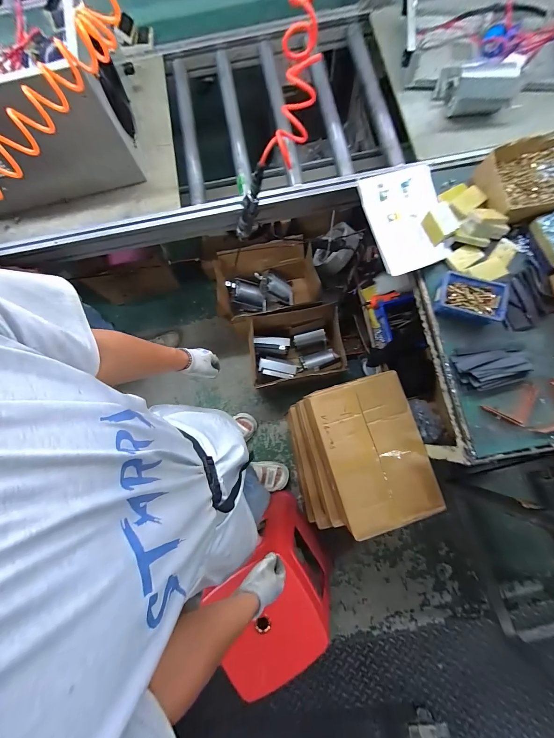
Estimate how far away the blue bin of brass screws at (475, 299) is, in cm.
67.5
